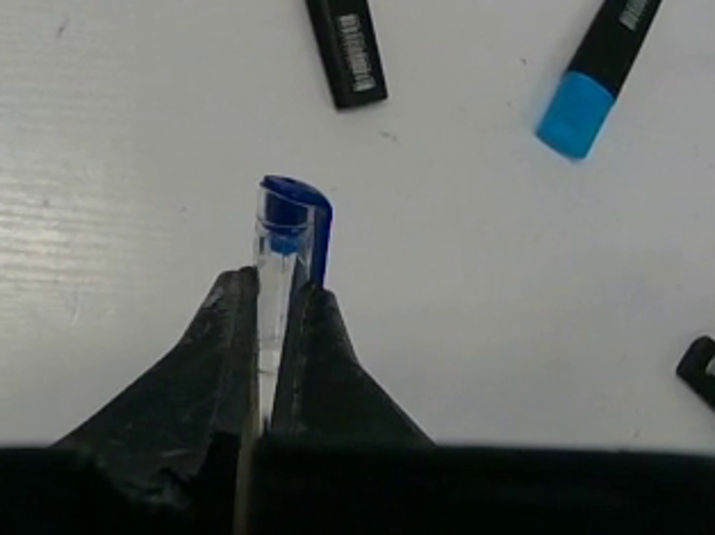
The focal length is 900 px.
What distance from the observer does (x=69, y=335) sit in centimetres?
34.1

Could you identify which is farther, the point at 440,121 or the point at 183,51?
the point at 440,121

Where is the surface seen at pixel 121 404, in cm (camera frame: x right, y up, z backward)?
(-2.4, -1.4, -9.2)

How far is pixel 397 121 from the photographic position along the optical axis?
38.9cm

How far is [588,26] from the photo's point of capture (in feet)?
1.387

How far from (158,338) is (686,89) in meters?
0.279

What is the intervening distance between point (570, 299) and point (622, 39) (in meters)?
0.122

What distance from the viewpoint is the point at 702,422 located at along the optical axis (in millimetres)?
429

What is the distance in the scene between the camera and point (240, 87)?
1.207 ft

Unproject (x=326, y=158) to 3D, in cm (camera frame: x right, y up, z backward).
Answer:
(-1.3, 4.7, -37.8)

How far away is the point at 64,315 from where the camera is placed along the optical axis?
0.341 metres

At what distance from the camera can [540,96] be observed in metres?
0.412

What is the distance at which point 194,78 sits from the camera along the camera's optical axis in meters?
0.362

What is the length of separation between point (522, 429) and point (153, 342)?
164mm

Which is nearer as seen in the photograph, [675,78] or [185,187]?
[185,187]

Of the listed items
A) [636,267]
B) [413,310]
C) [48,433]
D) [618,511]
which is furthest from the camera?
[636,267]

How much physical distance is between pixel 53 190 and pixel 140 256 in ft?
0.138

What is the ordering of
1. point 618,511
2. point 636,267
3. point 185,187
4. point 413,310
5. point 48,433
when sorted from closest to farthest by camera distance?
point 618,511, point 48,433, point 185,187, point 413,310, point 636,267

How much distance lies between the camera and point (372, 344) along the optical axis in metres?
0.380

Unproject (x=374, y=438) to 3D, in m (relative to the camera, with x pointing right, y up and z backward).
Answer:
(0.001, -0.016, -0.084)

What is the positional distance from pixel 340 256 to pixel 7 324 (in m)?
0.135

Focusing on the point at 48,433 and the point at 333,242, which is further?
the point at 333,242
